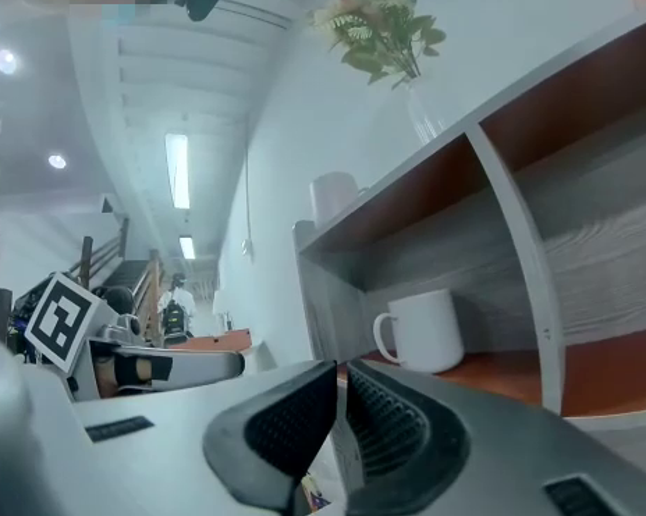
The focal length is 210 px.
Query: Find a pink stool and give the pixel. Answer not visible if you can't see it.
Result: not visible
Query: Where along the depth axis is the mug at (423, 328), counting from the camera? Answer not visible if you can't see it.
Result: 21.2 cm
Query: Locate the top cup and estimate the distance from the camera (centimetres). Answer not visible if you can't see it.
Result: (334, 200), 31.8 cm
